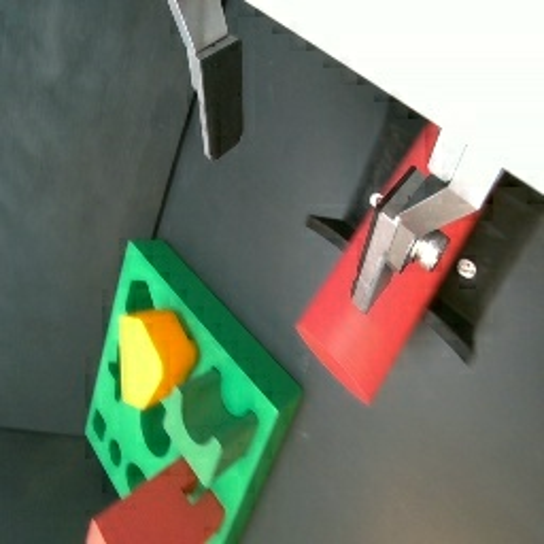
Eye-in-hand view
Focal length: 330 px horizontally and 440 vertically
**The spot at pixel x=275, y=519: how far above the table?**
~0.0 in

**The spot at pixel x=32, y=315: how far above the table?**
~3.6 in

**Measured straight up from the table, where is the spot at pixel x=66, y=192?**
~3.3 in

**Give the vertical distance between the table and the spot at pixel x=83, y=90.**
~3.4 in

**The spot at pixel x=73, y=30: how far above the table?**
~4.0 in

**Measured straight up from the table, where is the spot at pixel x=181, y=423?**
~3.9 in

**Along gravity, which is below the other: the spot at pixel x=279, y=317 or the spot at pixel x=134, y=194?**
the spot at pixel x=279, y=317

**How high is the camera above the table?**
~11.4 in

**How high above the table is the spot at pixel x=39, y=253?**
~3.8 in

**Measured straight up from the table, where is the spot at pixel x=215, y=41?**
~6.8 in

